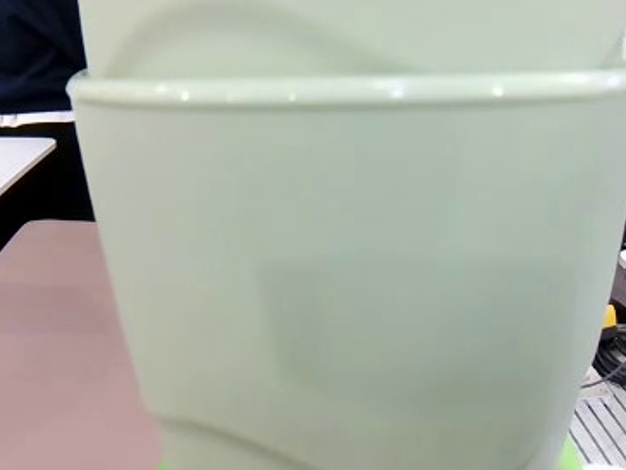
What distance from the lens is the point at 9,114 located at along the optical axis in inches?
58.10

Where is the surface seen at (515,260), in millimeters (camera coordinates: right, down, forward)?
(23, 3, 67)

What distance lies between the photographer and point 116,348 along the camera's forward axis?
66.9 centimetres

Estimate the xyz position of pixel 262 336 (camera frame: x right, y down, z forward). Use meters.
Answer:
(-0.006, 0.012, 0.072)

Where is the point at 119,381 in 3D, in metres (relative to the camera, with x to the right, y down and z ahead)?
(-0.200, 0.151, 0.615)

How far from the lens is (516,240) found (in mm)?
66

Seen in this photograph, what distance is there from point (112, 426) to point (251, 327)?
0.537 meters

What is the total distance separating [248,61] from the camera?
6.3 centimetres

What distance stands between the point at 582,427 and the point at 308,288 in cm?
88.2

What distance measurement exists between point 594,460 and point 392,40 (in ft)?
2.772

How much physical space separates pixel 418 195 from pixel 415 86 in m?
0.011

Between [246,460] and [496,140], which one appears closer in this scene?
[496,140]

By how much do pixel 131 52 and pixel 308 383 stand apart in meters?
0.044

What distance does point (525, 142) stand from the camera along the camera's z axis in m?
0.062

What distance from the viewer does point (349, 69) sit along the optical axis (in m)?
0.061

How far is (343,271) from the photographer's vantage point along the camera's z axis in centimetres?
6.6

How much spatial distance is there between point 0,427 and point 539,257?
0.580m

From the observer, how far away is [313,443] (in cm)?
7.7

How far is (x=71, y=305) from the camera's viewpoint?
745 mm
